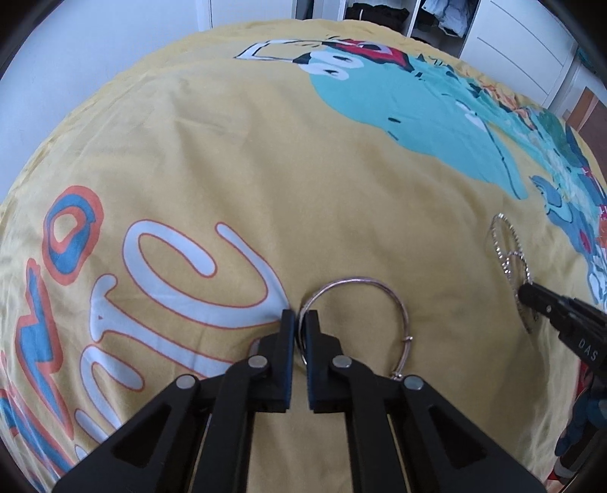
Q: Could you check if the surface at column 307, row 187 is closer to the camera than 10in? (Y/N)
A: Y
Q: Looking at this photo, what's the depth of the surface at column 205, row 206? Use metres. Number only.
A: 0.132
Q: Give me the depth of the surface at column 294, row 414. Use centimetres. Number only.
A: 9.7
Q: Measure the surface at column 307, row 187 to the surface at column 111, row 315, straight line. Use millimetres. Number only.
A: 148
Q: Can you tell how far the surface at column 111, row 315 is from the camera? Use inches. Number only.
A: 3.8
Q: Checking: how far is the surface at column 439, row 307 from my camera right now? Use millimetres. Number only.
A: 128
